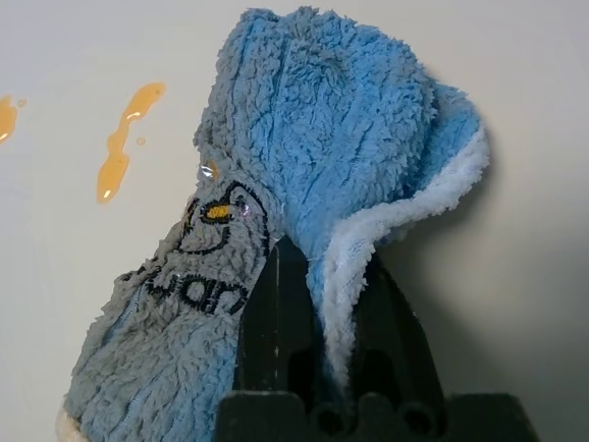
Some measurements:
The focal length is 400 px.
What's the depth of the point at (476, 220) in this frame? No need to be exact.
Looks like 13 centimetres.
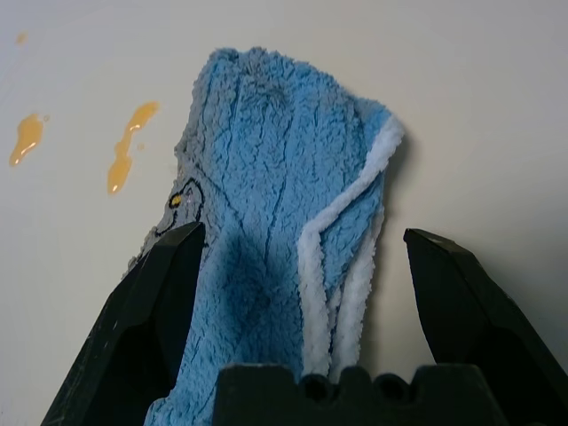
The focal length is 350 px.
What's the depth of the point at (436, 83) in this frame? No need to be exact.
Looks like 15 centimetres.
